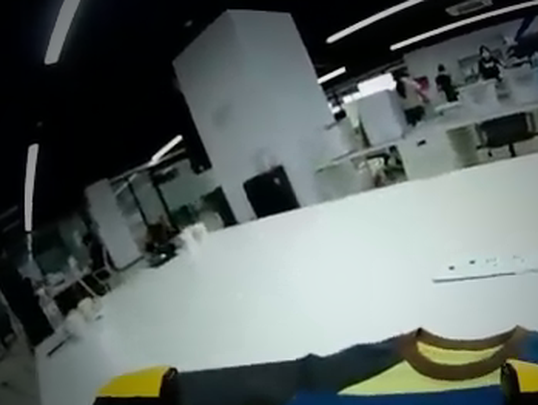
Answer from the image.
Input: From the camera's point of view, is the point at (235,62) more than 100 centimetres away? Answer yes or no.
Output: yes
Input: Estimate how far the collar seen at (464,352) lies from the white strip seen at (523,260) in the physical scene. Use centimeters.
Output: 19.1 centimetres
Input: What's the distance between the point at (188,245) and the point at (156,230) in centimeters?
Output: 674.4 centimetres
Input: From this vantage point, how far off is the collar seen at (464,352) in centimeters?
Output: 25.9 centimetres
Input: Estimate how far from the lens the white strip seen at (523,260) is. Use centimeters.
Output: 34.4 centimetres
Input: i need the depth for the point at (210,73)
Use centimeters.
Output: 320.7 centimetres
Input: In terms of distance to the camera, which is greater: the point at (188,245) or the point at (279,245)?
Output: the point at (188,245)
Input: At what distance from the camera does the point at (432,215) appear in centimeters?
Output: 64.9 centimetres
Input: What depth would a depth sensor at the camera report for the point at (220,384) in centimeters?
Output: 41.6 centimetres
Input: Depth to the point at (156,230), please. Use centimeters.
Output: 788.2 centimetres
